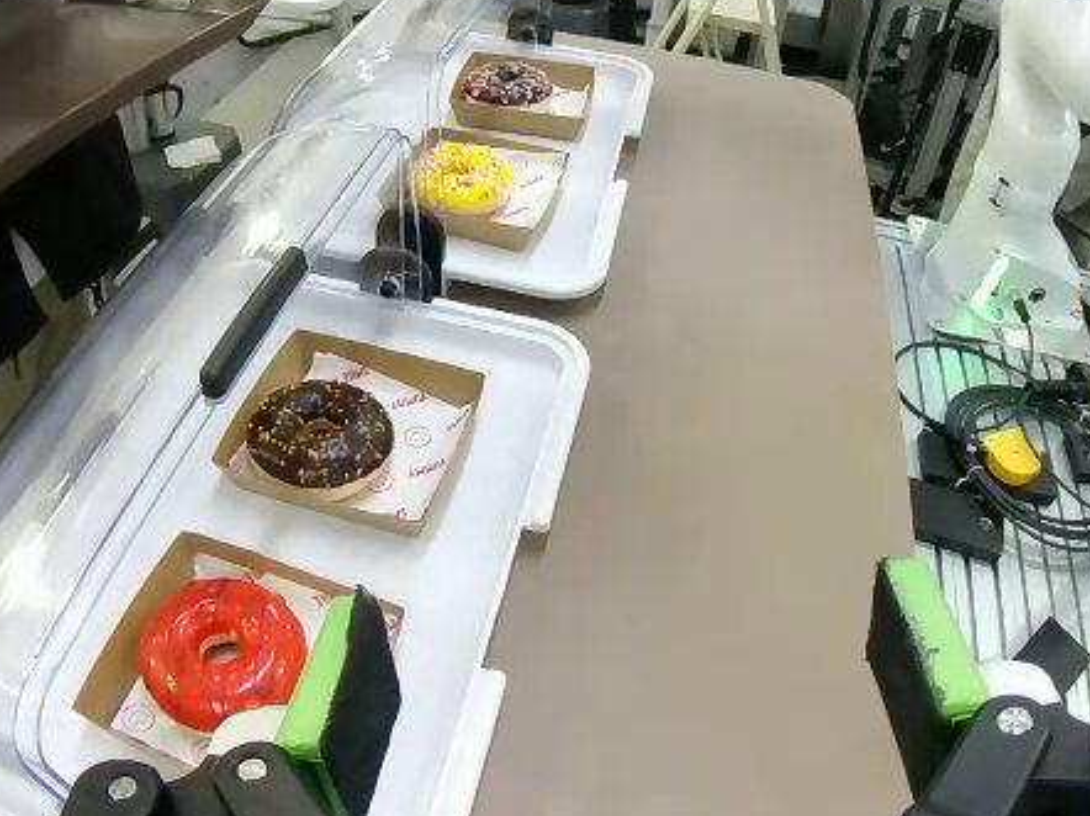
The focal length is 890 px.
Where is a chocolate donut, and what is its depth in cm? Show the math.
Location: (319, 435)
Edges: (256, 412), (388, 460)
Size in the image = √((388 − 256)² + (460 − 412)²) = 140 px
Physical size ≈ 9.0 cm
Depth = focal length × physical size ÷ size in the image = 890 × 9.0 ÷ 140 = 57.2 cm
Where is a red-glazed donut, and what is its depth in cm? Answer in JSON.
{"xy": [220, 652], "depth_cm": 43.3}
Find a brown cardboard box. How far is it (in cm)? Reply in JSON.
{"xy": [445, 380], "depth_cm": 60.0}
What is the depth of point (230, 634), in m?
0.434
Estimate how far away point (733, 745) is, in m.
0.453
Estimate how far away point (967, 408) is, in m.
0.870
